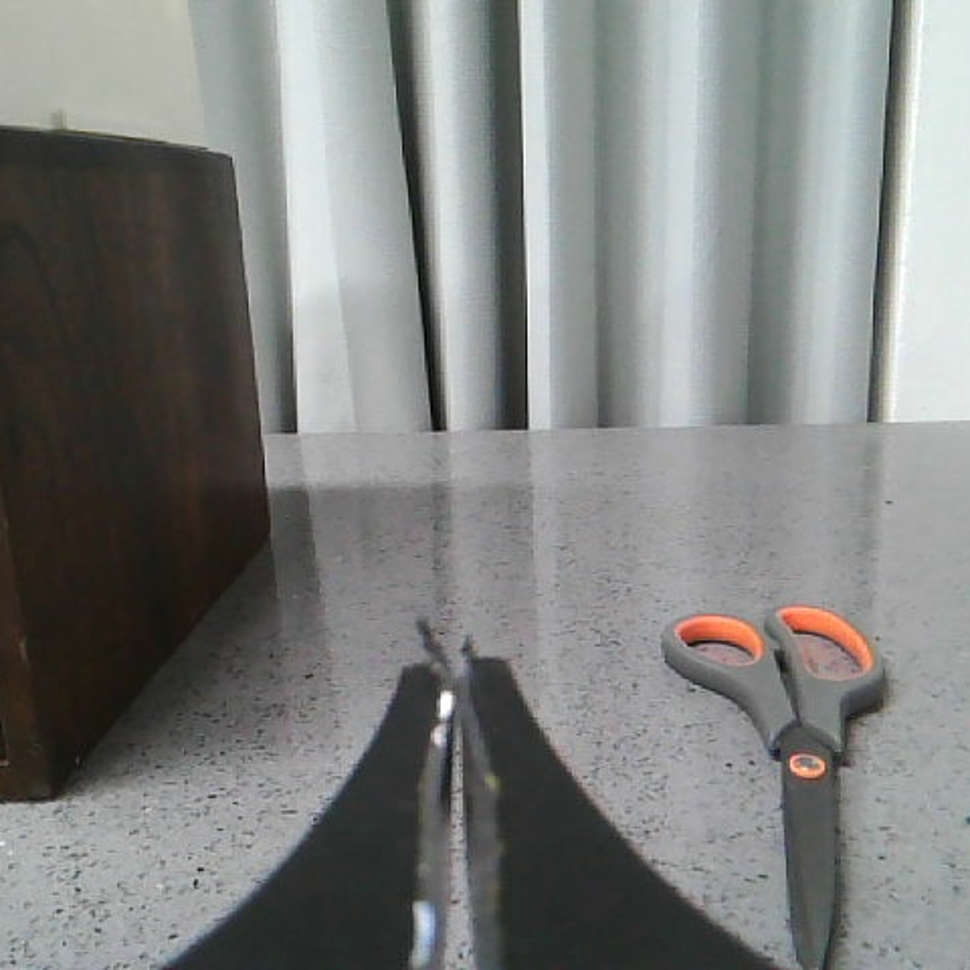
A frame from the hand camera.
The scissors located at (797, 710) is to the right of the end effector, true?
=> yes
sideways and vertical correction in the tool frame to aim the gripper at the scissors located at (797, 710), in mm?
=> 119 millimetres right, 126 millimetres down
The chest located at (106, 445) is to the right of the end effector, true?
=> no
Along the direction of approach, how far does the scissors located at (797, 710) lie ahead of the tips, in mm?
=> 187 millimetres
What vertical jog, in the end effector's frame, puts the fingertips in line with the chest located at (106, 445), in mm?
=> 47 millimetres down
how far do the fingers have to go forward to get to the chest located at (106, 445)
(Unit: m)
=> 0.236 metres
